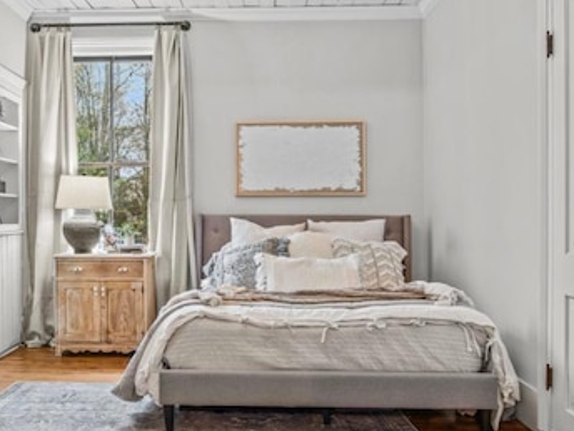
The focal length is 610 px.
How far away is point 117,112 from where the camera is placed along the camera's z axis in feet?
17.4

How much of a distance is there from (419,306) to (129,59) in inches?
136

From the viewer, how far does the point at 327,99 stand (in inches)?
204

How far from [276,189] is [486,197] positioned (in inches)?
72.0

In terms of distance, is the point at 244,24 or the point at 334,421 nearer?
the point at 334,421

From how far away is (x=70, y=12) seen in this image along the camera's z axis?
5.04 m

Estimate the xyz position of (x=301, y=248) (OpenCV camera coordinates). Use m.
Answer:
(0.10, 0.23, 4.42)

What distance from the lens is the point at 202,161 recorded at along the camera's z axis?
5.15 meters

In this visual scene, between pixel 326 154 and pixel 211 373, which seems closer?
pixel 211 373

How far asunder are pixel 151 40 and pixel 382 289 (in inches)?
117

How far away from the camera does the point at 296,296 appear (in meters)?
3.57

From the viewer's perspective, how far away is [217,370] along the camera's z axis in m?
2.97

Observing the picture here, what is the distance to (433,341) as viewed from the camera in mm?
3026

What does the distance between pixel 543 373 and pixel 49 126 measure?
4.05 metres

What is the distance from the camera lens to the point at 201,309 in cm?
304

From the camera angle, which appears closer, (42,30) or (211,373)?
(211,373)

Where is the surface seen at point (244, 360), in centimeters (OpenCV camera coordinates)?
(-21, 71, 299)

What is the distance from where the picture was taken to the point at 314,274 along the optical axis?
3899 millimetres

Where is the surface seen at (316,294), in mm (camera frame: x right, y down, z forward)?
(165, 464, 3616)

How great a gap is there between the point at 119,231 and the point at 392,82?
2653 millimetres

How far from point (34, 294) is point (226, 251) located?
1730 millimetres
